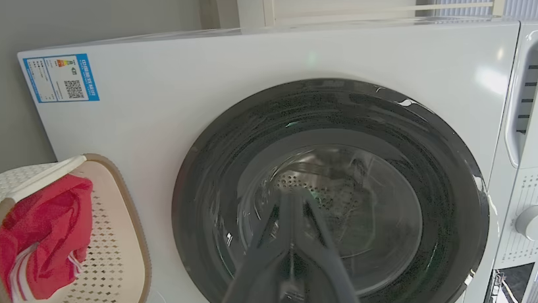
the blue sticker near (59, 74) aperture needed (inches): 2.5
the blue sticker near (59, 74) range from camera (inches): 17.3
